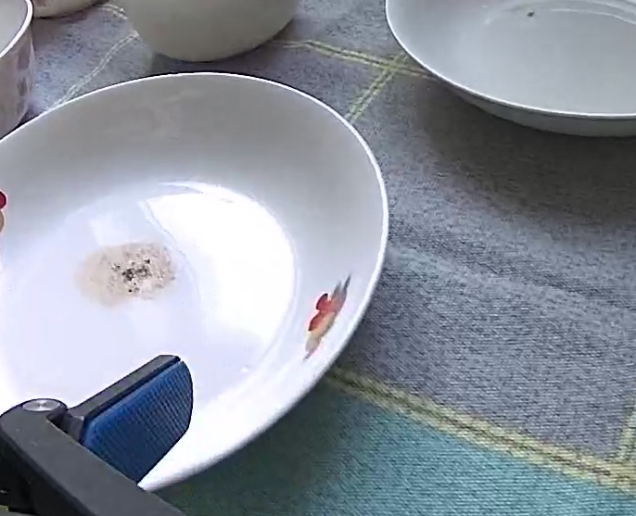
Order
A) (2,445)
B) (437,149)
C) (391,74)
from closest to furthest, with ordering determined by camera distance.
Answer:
1. (2,445)
2. (437,149)
3. (391,74)

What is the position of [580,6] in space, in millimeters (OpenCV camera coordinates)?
(132, -128, 318)

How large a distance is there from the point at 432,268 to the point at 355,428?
6.3 centimetres

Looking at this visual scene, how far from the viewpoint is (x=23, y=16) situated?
311mm

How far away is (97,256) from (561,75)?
0.679 feet

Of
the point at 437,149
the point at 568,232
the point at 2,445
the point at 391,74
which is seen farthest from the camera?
the point at 391,74

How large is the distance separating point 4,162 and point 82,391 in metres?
0.11

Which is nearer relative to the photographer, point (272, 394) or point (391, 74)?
point (272, 394)

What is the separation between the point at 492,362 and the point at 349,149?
0.277ft

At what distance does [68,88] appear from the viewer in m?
0.34

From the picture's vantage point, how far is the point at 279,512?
180mm

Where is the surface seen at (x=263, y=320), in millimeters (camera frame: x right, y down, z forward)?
(-17, 20, 217)

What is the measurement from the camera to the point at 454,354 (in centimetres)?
20.6

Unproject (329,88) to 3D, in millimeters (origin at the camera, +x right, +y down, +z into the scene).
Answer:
(4, -76, 306)

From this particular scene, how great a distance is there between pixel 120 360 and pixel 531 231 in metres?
0.14

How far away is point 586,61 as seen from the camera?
0.29 metres

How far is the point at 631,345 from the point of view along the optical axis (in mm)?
194

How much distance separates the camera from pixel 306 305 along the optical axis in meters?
0.21

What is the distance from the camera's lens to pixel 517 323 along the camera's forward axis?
0.21 metres

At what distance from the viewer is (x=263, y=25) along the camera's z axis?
317 millimetres

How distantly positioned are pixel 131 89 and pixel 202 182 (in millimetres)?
54

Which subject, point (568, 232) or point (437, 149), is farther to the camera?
point (437, 149)

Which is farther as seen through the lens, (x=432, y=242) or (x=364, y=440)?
(x=432, y=242)
